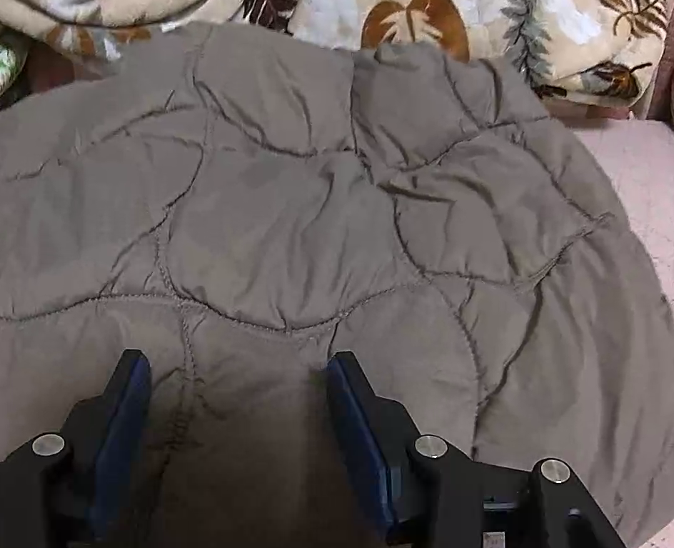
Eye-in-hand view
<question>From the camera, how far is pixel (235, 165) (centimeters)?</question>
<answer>around 18.1 cm</answer>
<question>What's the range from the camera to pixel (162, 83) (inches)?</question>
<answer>around 7.3 in</answer>
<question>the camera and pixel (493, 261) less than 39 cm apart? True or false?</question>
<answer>true</answer>
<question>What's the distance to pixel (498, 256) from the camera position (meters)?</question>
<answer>around 0.173 m</answer>
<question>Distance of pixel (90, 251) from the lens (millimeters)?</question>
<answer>around 147 mm</answer>
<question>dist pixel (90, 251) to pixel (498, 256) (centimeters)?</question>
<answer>around 16.2 cm</answer>
